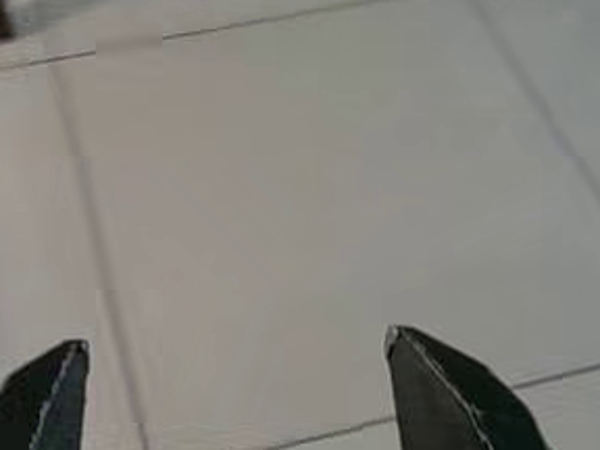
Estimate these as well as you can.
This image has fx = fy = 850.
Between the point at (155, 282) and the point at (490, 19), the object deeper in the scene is the point at (490, 19).
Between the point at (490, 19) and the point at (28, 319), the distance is sixty-five centimetres.
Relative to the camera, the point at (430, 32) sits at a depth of one hundred four centimetres.
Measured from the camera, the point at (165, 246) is eighty-four centimetres away.
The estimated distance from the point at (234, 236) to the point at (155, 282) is nine centimetres.
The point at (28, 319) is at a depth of seventy-eight centimetres.
